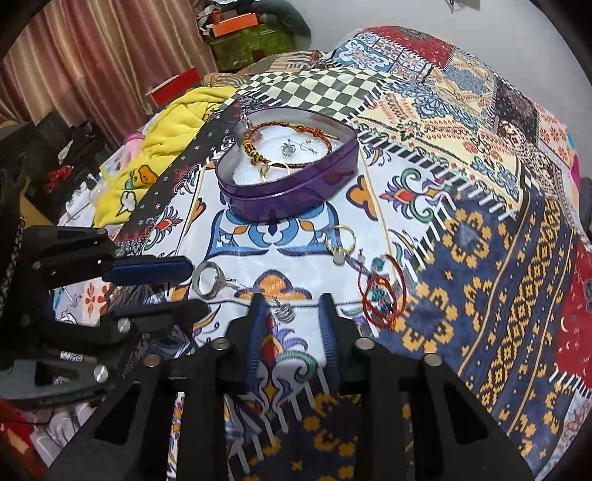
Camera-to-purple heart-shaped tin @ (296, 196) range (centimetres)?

14 cm

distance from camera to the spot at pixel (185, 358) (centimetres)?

7 cm

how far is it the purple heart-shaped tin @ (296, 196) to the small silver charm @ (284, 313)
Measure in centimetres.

7 cm

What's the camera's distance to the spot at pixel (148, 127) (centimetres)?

64 cm

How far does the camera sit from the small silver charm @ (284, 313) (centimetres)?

12 cm

